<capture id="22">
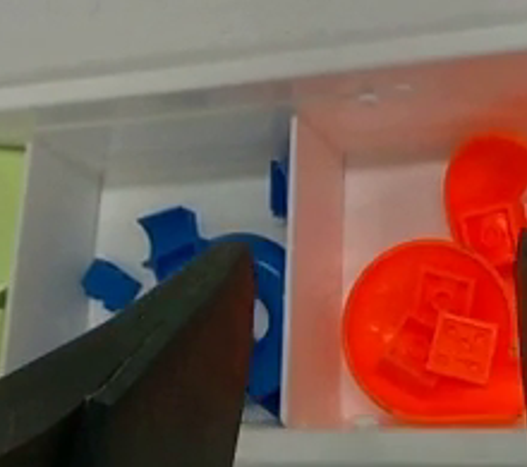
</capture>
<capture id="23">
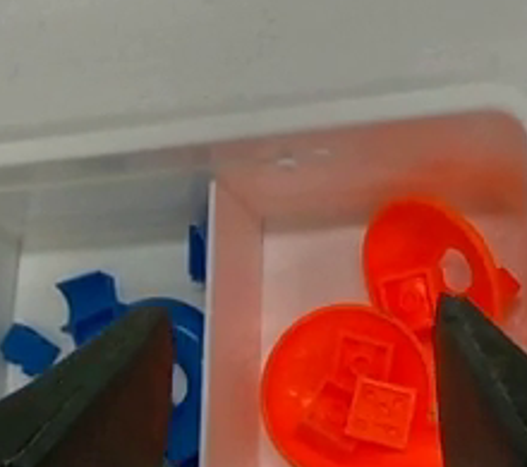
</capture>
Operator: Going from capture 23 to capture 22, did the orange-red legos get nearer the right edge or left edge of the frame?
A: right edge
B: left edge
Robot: A
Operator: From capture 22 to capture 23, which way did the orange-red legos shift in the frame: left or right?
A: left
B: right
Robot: A
